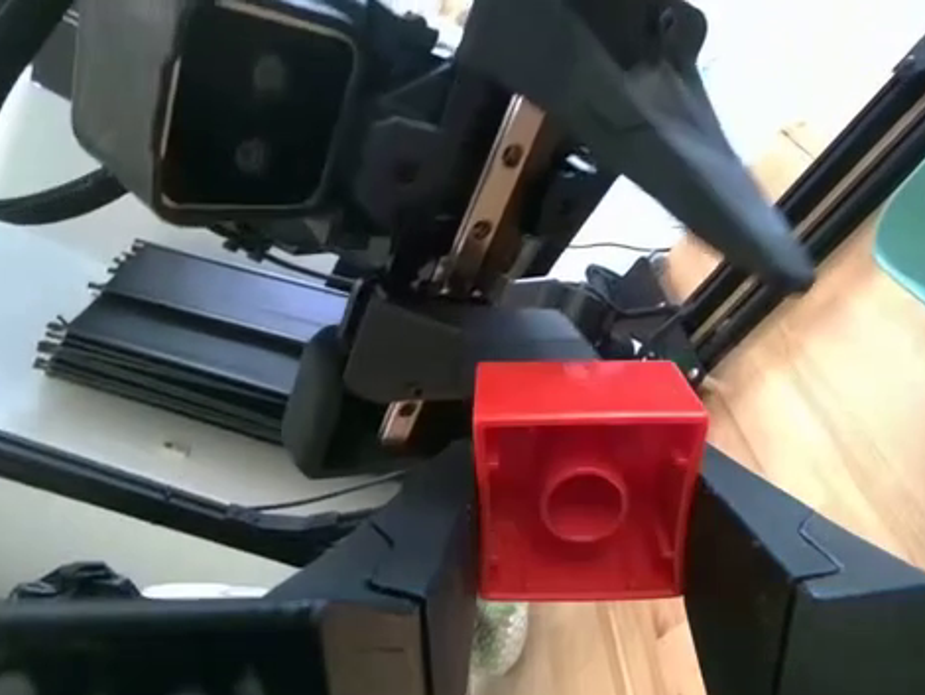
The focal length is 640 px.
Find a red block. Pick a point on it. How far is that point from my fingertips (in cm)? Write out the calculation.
Where the fingertips would meet: at (572, 466), depth ~ 10.9 cm
Red block: at (587, 426), depth ~ 8.6 cm
Ahead = object depth - fingertip depth = 8.6 - 10.9 = -2.3 cm
Right of the fingertips ~ 0.0 cm
Down from the fingertips ~ -0.9 cm
Distance = sqrt(ahead**2 + right**2 + down**2) = sqrt((-2.3)**2 + 0.0**2 + (-0.9)**2) = 2.5 cm
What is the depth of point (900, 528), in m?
0.38
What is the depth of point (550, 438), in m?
0.09
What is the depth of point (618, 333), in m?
0.62
